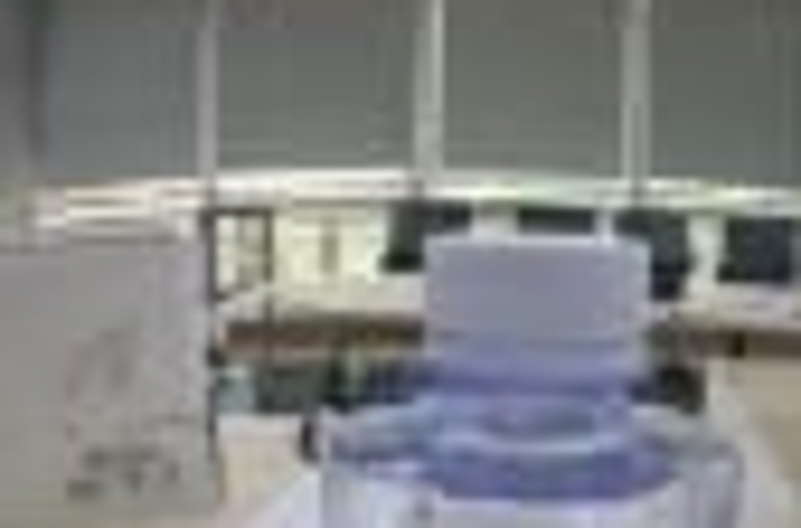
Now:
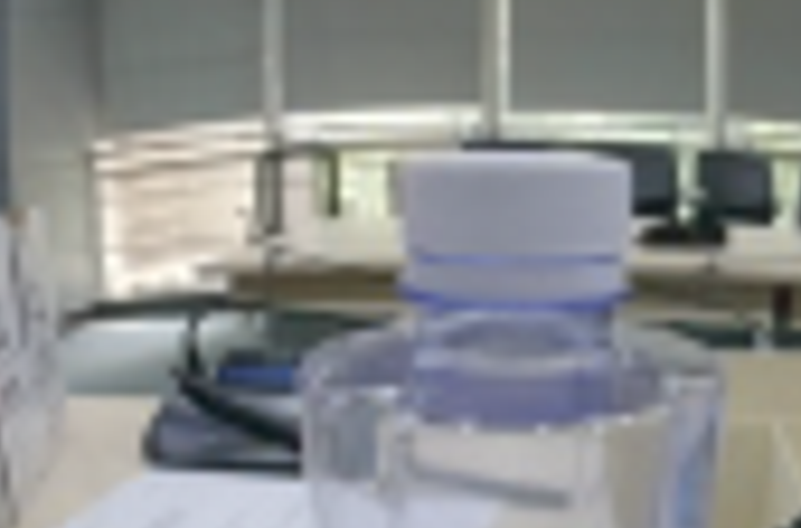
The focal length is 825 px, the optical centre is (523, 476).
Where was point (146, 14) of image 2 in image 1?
[88, 69]
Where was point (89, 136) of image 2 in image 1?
[29, 191]
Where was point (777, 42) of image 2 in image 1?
[694, 105]
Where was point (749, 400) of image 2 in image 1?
out of view
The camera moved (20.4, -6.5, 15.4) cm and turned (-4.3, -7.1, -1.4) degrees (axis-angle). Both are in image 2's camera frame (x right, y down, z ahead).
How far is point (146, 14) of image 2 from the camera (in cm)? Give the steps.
Match in image 1: (88, 69)
Lens distortion: too large to triangulate
Depth: about 422.5 cm
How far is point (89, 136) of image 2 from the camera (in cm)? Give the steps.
Match in image 1: (29, 191)
Lens distortion: too large to triangulate
Depth: about 447.5 cm
